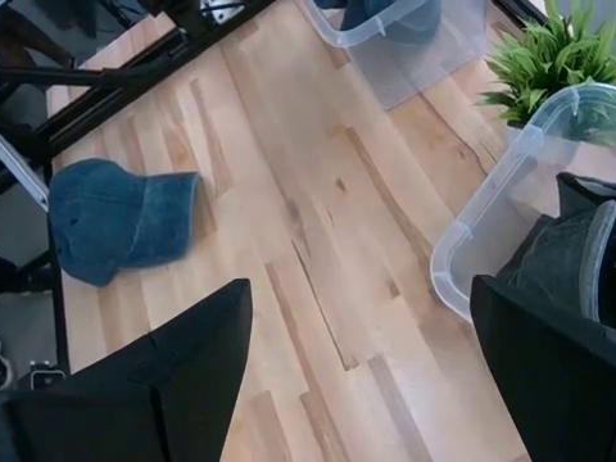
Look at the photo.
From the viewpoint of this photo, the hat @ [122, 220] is 549 mm away.
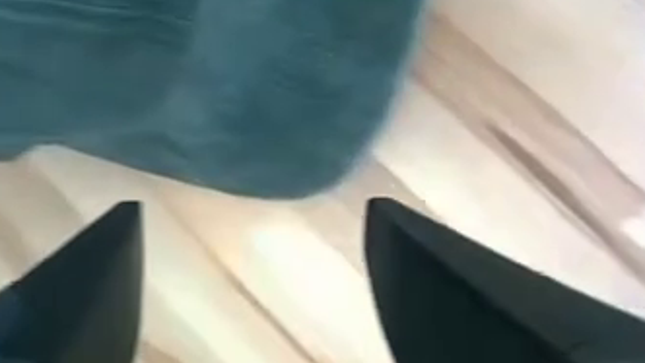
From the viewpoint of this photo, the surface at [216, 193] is 293 mm away.
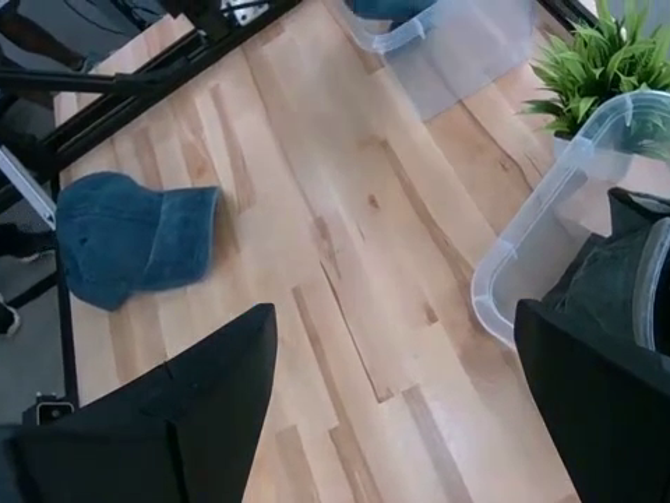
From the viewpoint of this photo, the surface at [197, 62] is 712 mm away.
